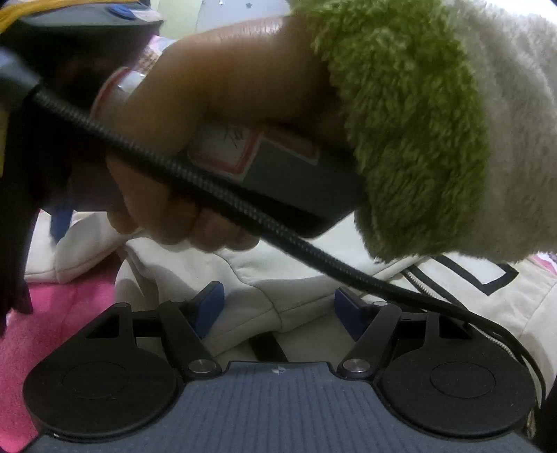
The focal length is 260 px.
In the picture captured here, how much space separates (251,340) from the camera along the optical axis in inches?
5.08

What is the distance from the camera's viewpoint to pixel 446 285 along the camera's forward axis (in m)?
0.193

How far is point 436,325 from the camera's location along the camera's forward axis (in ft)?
0.243

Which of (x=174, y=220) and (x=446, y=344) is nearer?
(x=446, y=344)

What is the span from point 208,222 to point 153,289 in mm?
80

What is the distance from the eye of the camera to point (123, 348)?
6.1 centimetres

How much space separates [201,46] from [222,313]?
0.116 m

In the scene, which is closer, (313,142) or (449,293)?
(313,142)

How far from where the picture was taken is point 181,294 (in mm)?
131

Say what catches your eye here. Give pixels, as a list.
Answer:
- black cable [244,206]
- green fleece sleeve [411,115]
- cream jacket [487,314]

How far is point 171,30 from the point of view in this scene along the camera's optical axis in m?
1.418

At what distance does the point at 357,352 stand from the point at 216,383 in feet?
0.130

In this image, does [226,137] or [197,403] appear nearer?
[197,403]

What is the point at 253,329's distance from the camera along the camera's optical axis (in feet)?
0.411

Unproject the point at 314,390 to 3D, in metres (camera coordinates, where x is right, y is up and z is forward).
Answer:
(0.008, -0.038, 0.053)

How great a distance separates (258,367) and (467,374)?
0.057m

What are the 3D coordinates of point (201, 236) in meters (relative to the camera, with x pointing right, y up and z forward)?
(-0.028, -0.002, 0.089)

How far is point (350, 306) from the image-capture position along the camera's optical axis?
0.112 m
